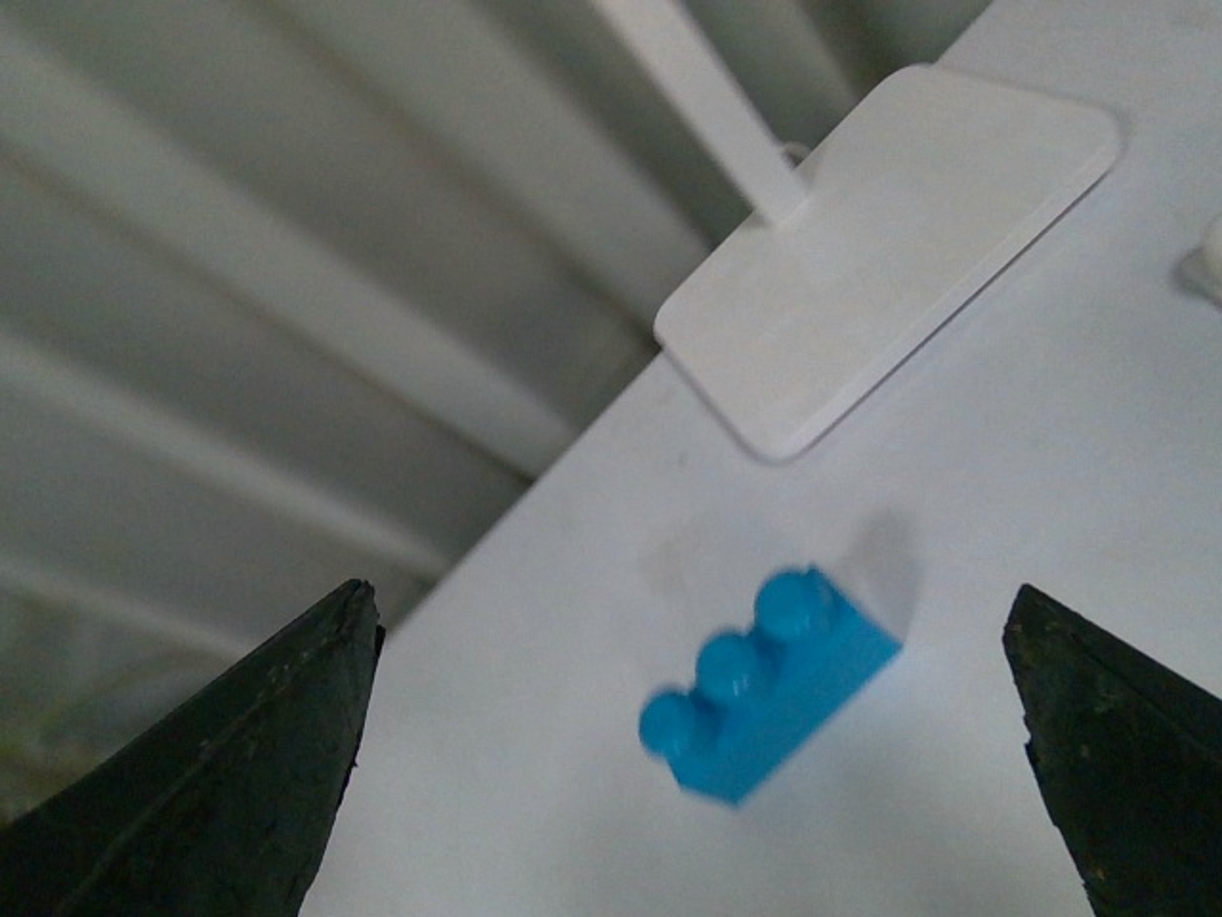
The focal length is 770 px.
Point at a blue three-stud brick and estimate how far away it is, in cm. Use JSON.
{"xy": [774, 679], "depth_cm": 29.2}
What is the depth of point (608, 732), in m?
0.390
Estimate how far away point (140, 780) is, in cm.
6.4
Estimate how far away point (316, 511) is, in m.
0.544
